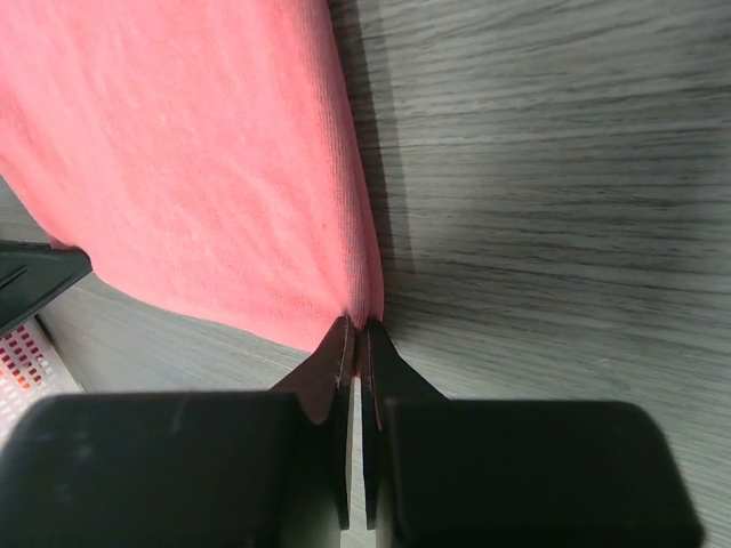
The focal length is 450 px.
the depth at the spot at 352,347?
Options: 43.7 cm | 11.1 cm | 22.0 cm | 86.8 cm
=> 11.1 cm
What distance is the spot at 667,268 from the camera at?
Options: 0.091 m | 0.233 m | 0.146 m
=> 0.091 m
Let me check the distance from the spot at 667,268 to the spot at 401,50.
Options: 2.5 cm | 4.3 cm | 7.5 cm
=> 7.5 cm
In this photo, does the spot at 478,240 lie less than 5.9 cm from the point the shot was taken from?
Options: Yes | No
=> No
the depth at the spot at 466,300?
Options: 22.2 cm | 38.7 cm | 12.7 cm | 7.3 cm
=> 12.7 cm
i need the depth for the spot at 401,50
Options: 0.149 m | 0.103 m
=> 0.103 m
